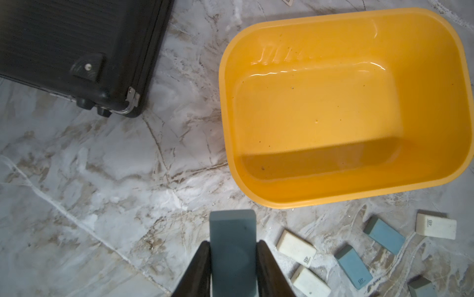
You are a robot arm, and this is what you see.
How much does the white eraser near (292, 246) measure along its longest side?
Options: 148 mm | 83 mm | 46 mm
46 mm
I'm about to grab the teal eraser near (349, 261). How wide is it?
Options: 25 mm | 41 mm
25 mm
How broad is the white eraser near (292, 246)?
24 mm.
